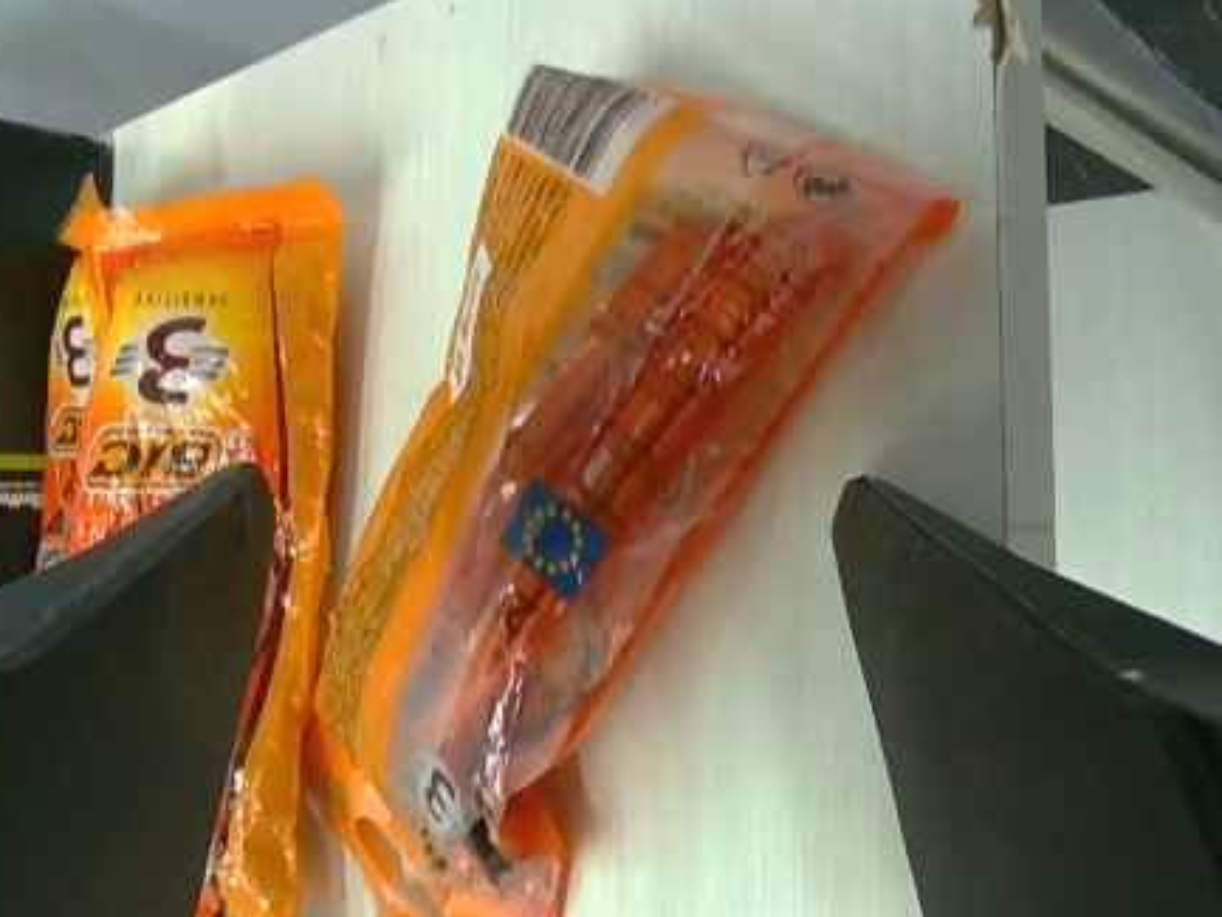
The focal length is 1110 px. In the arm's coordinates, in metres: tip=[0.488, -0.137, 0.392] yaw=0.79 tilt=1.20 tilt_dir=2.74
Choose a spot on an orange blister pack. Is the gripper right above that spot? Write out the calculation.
Orange blister pack: at (633, 478)
Spot straight below the gripper: (602, 494)
Error right in the image ≈ 0.004 m
Error up in the image ≈ 0.003 m
Image right, in the arm's axes = (cos(yaw), sin(yaw)) = (cos(0.79), sin(0.79)) = (0.704, 0.710)
Image up, in the arm's axes = (-sin(yaw), cos(yaw)) = (-0.710, 0.704)
Move = error right · image right + error up · image up = 0.004 · (0.704, 0.710) + 0.003 · (-0.710, 0.704) = (0.001, 0.005) m
Target = tip + move = (0.488, -0.137) + (0.001, 0.005) = (0.489, -0.132) m
Distance to move = √(0.001² + 0.005²) = 0.005 m
Lined up (within 0.02 m)? 0.005 < 0.02, so yes
